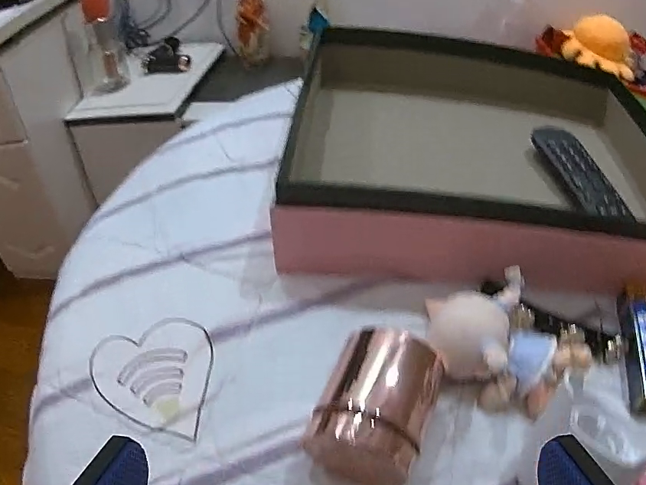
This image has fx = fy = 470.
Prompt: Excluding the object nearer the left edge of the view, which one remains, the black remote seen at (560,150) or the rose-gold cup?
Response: the black remote

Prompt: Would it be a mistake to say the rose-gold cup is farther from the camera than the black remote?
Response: yes

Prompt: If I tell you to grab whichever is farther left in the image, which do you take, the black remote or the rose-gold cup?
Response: the rose-gold cup

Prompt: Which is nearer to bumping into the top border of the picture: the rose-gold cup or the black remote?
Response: the black remote

